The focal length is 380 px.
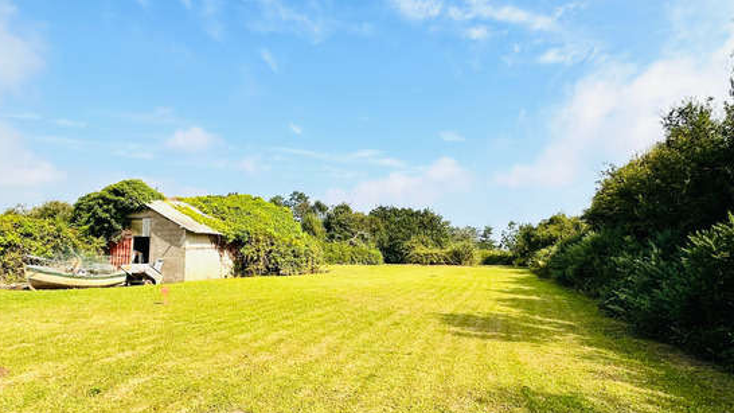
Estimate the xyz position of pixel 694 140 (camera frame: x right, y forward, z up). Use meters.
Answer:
(10.05, 11.90, 1.97)

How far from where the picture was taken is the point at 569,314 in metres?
10.9

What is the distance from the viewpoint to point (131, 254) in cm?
1842

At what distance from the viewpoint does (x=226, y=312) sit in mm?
9418

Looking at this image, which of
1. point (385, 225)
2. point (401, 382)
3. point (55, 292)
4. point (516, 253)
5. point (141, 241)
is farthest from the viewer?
point (385, 225)

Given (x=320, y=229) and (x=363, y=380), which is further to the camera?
(x=320, y=229)

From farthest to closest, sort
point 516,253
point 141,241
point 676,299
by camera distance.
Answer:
point 516,253 > point 141,241 > point 676,299

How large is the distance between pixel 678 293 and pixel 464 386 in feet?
17.3

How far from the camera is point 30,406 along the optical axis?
3.85 m

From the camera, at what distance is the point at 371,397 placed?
14.4 feet

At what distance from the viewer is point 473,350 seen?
258 inches

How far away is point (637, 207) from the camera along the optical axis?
553 inches

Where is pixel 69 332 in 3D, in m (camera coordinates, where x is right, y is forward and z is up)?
(-5.38, 6.84, -2.31)

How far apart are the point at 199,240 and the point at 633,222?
1940cm

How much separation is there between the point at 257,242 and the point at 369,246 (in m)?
31.6

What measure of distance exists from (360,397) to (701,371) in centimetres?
531

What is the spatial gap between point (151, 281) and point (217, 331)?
1151 centimetres

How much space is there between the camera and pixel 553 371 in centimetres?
547

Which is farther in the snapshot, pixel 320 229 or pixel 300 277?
pixel 320 229

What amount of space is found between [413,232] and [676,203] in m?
53.1

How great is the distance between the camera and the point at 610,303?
11.1 m

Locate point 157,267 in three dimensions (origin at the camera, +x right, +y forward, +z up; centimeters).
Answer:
(-931, 1701, -276)

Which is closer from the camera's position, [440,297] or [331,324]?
[331,324]
